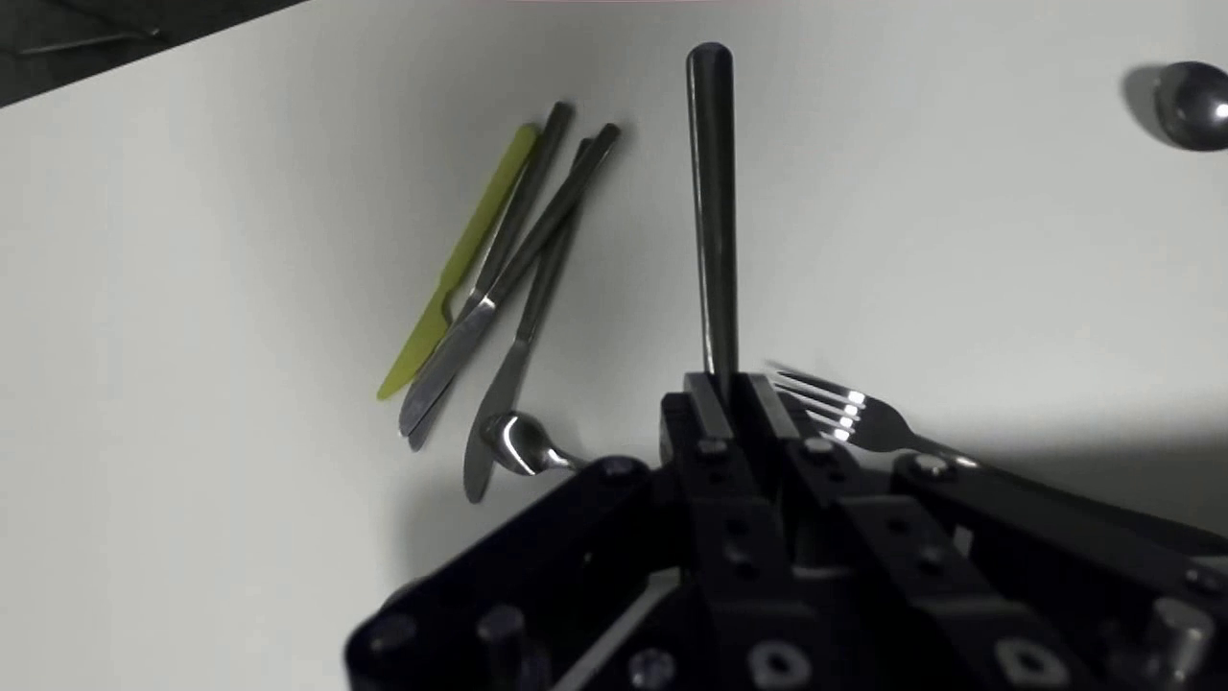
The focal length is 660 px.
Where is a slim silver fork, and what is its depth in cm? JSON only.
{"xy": [855, 416], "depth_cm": 31.8}
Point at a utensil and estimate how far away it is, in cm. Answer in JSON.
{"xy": [466, 332], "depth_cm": 37.2}
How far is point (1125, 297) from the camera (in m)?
0.290
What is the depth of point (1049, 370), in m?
0.299
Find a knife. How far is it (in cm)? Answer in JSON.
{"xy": [505, 387], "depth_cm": 36.9}
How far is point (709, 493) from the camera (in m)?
0.109
